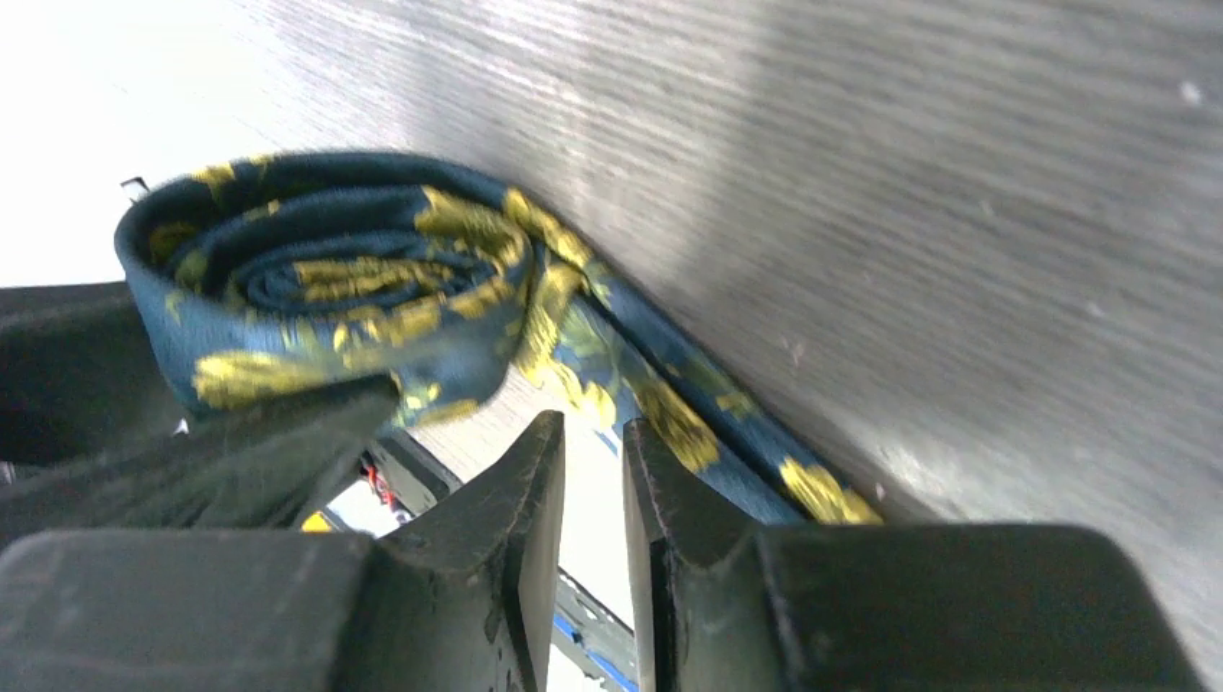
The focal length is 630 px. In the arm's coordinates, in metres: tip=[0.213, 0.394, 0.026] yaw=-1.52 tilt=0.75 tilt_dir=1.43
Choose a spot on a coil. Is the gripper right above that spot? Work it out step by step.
Coil: at (332, 289)
Spot straight below the gripper: (600, 422)
Error right in the picture ≈ -0.044 m
Error up in the picture ≈ 0.036 m
Picture right, in the arm's axes = (cos(yaw), sin(yaw)) = (cos(-1.52), sin(-1.52)) = (0.051, -0.999)
Picture up, in the arm's axes = (-sin(yaw), cos(yaw)) = (0.999, 0.051)
Move = error right * picture right + error up * picture up = -0.044 * (0.051, -0.999) + 0.036 * (0.999, 0.051) = (0.034, 0.046) m
Target = tip + move = (0.213, 0.394) + (0.034, 0.046) = (0.247, 0.440) m
Distance to move = sqrt(0.034^2 + 0.046^2) = 0.057 m
Lined up (within 0.02 m)? 0.057 >= 0.02, so no
